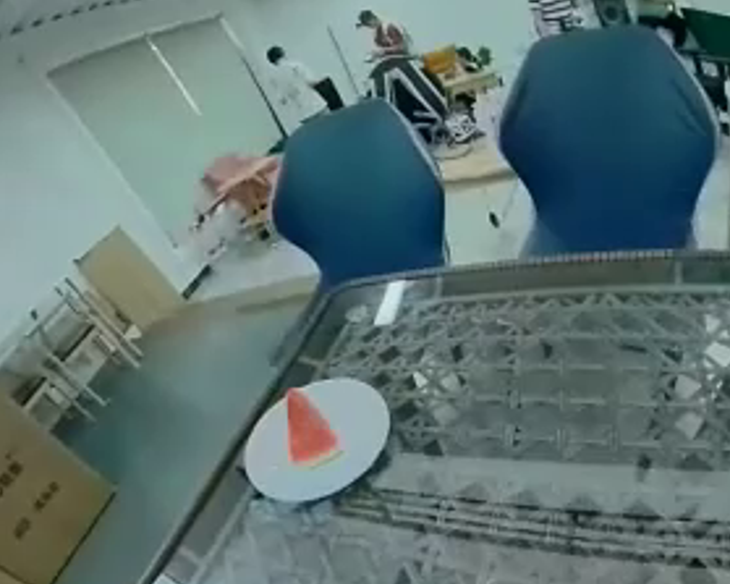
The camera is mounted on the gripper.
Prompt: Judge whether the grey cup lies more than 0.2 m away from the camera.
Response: Not found

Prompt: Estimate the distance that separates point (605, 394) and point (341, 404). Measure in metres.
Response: 0.25 m

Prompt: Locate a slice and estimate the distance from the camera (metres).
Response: (310, 425), 0.35 m

